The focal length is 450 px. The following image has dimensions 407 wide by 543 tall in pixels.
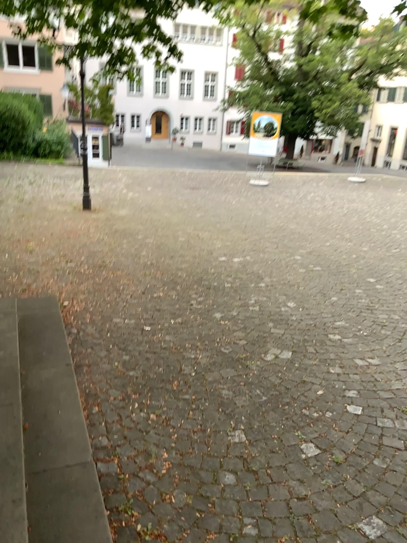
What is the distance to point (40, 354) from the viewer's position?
3070 millimetres

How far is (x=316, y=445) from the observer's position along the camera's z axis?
2496 millimetres

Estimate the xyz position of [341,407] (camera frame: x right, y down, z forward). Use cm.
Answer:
(86, 86, 284)

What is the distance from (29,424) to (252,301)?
262cm

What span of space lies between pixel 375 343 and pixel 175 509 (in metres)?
2.32

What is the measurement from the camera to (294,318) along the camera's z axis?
13.8ft

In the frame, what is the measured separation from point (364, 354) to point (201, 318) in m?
1.41

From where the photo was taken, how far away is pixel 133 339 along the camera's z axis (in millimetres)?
3631

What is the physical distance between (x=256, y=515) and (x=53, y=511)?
0.89 m

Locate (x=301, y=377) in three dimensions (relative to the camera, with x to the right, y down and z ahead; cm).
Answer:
(68, 76, 318)

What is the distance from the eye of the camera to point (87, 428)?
2.49m

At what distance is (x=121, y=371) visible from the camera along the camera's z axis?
3156 mm

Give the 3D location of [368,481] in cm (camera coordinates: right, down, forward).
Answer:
(82, 106, 226)

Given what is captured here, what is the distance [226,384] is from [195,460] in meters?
0.77

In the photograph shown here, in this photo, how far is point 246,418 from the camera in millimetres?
2719

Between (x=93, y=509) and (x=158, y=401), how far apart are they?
37.0 inches

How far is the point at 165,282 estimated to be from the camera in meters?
4.98

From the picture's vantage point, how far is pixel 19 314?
3432 mm
